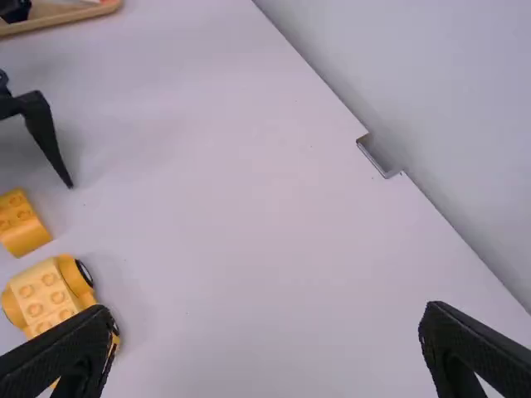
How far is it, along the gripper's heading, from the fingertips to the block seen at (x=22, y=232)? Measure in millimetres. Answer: 167
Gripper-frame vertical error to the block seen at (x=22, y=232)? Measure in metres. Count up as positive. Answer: -0.071
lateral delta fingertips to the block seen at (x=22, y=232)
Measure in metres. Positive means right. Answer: -0.211
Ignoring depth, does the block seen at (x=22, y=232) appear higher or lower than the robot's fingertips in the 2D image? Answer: higher
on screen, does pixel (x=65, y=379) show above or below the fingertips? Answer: below
